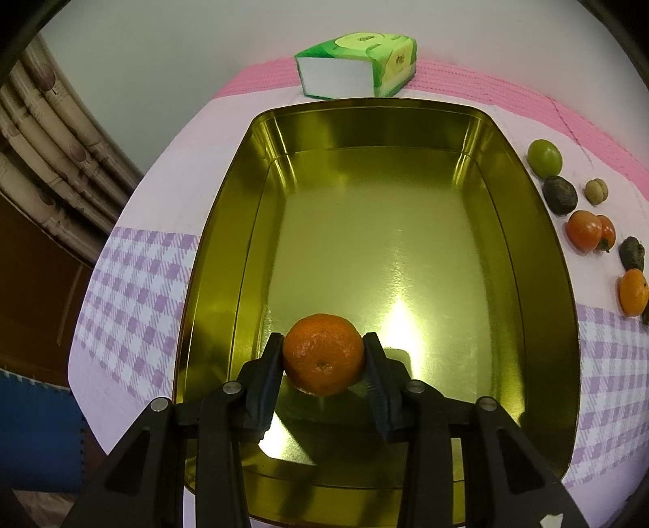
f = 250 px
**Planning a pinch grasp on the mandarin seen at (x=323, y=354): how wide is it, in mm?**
35 mm

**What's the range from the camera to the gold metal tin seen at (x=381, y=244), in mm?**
148 mm

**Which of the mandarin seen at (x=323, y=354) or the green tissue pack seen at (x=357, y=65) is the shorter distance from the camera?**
The mandarin

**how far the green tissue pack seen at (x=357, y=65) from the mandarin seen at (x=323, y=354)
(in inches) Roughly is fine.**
10 in

